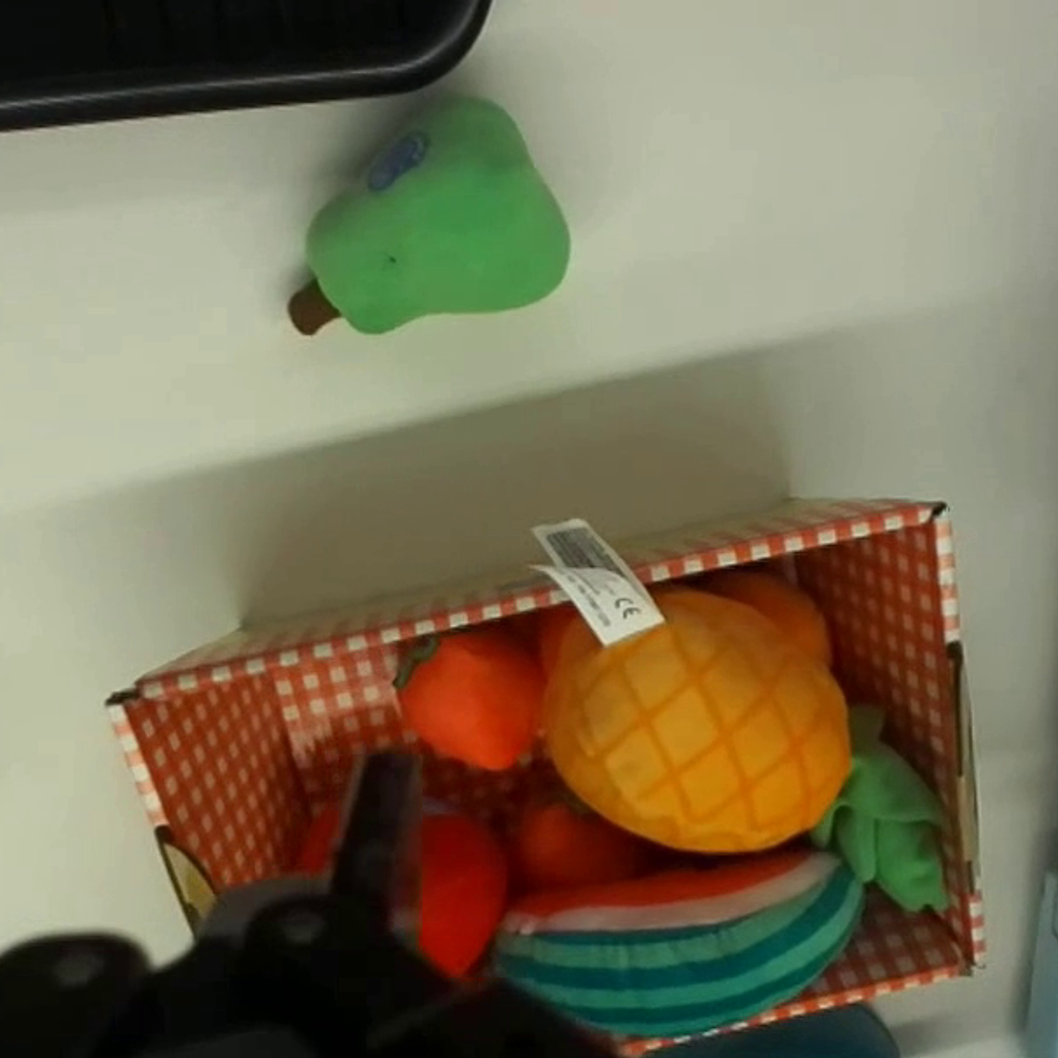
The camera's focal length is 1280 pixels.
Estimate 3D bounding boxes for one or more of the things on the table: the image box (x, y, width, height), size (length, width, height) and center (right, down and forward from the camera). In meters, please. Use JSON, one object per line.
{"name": "green pear plush toy", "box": [290, 98, 279, 237], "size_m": [0.089, 0.063, 0.057], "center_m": [-0.038, -0.099, 0.424]}

